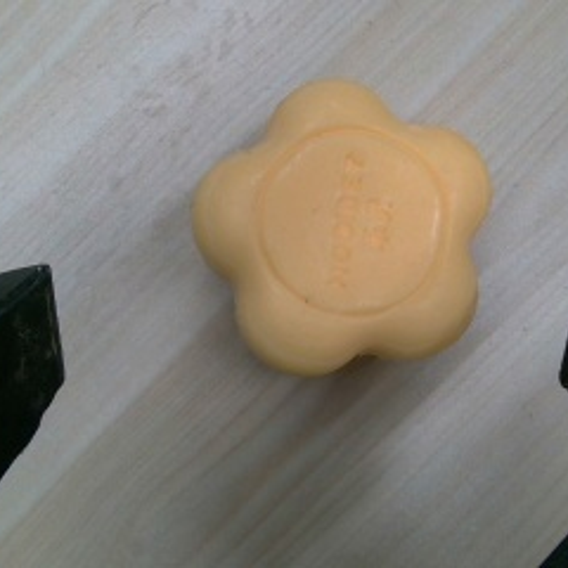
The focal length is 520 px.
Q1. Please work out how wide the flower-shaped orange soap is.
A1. Roughly 2.4 in.

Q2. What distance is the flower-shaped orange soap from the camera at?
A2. Roughly 4.0 in.

